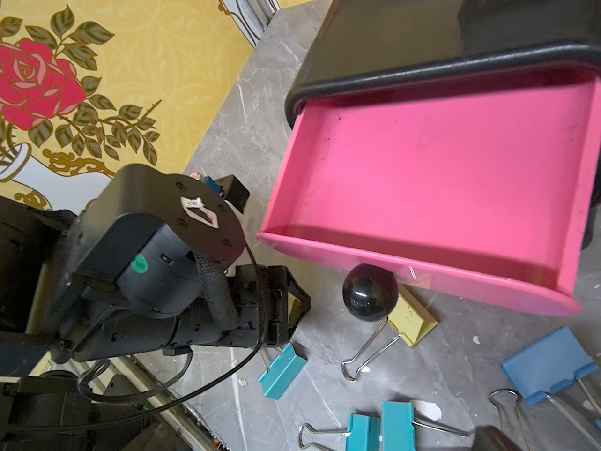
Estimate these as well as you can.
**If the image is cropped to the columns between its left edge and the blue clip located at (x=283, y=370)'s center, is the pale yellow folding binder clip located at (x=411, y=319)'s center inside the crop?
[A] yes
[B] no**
[B]

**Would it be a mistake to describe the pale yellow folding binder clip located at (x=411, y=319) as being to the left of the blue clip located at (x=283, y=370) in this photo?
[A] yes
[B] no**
[A]

